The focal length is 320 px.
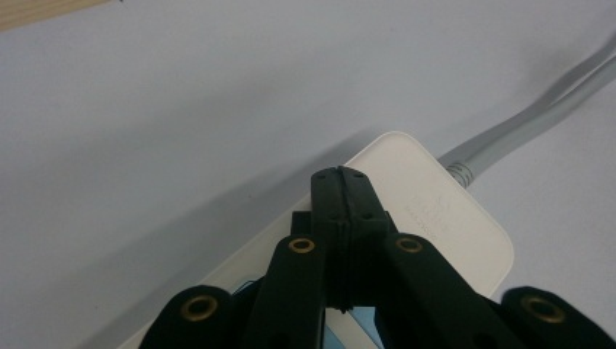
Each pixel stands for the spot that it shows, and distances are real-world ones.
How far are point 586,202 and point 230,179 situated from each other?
0.185m

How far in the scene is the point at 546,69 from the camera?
19.7 centimetres

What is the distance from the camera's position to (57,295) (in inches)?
4.54

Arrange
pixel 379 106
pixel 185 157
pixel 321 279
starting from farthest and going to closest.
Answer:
pixel 379 106 > pixel 185 157 > pixel 321 279

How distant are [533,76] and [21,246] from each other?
0.274 m

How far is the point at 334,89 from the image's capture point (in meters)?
0.166

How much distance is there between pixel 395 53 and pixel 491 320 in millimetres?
162

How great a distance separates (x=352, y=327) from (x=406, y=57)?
0.154m

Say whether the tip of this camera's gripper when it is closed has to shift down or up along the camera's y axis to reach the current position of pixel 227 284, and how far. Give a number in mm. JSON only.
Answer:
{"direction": "down", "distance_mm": 27}

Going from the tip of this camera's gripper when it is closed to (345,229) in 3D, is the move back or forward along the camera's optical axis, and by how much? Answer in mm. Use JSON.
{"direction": "back", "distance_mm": 35}

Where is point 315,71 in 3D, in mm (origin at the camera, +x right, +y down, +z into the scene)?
(5, -54, 168)

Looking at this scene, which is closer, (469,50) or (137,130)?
(137,130)

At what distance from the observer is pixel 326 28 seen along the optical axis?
17.9cm

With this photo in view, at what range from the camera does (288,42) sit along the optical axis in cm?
17.1

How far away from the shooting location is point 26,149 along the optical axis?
0.430 ft

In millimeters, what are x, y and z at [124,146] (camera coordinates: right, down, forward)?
(-81, -12, 138)

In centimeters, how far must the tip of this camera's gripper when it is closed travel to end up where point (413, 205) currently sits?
3.0

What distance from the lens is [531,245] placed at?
0.153 metres

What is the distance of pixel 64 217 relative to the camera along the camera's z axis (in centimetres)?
12.5

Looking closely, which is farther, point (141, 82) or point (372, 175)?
point (141, 82)

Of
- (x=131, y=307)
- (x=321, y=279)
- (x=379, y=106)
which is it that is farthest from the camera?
(x=379, y=106)

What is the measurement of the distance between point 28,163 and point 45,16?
0.078 m

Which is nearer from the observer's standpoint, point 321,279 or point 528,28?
point 321,279

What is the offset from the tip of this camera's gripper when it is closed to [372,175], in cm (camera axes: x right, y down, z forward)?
(1.4, -0.6, 0.7)

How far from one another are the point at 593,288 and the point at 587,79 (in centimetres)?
13.2

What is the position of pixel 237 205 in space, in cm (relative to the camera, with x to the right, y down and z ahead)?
(-3.0, 1.4, 13.7)

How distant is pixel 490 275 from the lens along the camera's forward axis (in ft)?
0.372
